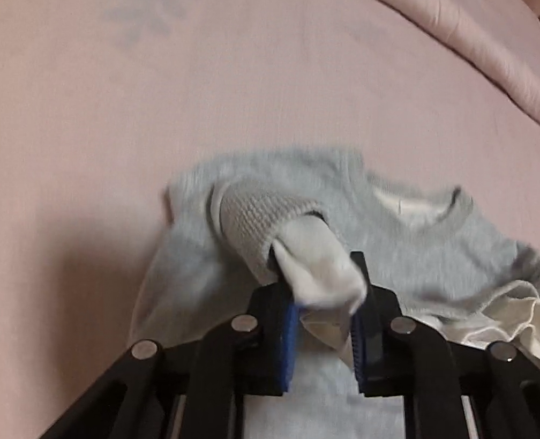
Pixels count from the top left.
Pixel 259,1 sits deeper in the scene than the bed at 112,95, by 4.0 inches.
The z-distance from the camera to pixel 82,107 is 7.8 inches.
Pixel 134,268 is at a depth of 7.2 inches.
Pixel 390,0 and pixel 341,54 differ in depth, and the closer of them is pixel 341,54.
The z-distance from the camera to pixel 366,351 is 2.9 inches.
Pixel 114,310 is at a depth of 6.6 inches.
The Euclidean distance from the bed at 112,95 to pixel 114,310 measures 5.8 inches.
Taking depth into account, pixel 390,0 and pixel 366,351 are 21.7 inches apart.
